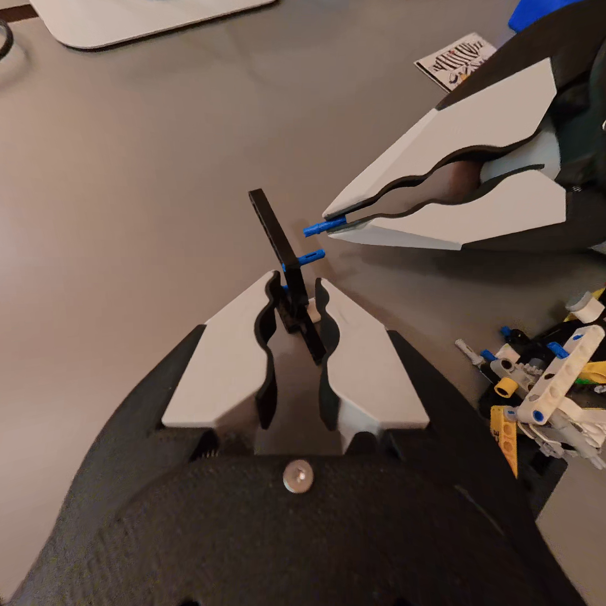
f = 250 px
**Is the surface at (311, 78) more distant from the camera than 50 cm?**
Nope.

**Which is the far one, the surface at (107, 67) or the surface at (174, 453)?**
The surface at (107, 67).

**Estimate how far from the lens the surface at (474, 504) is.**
4.9 cm.

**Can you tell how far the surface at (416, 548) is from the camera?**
4.1 cm.

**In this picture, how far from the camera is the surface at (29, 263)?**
15.6 cm.

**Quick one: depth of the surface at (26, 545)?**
11.5 cm.

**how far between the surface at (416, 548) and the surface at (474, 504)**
1.7 cm.

